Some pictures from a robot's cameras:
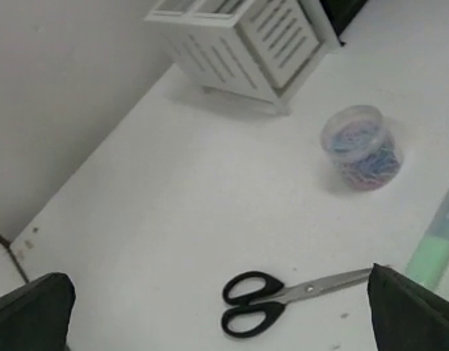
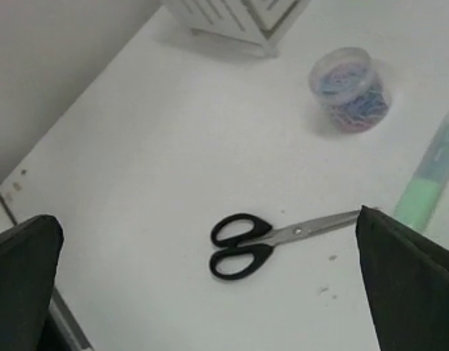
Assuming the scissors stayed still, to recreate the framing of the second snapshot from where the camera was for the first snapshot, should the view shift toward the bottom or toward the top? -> toward the bottom
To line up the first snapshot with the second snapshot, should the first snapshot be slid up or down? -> up
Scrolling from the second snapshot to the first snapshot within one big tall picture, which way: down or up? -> up
